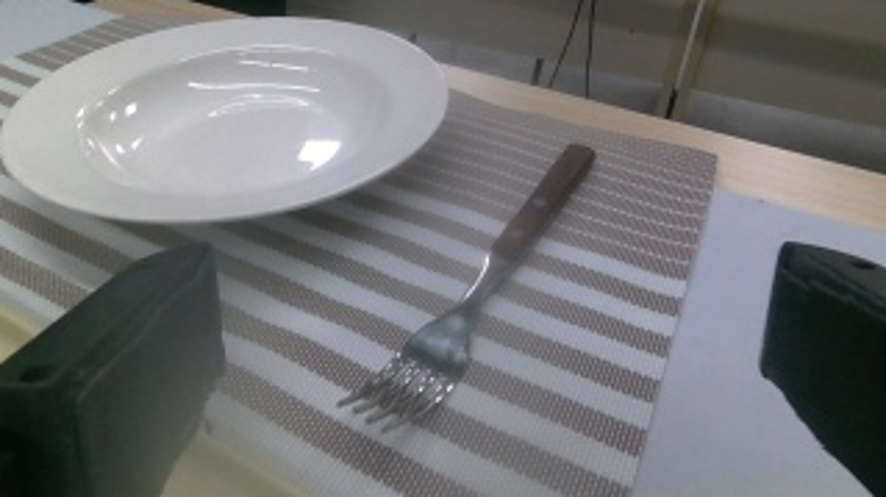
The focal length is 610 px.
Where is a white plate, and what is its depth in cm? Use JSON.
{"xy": [220, 120], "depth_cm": 33.8}
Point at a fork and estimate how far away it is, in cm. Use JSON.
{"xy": [406, 387], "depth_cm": 20.8}
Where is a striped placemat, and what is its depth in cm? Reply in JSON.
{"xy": [498, 481], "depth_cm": 18.2}
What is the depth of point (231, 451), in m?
0.17
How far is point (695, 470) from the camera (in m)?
0.18
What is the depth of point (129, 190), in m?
0.26
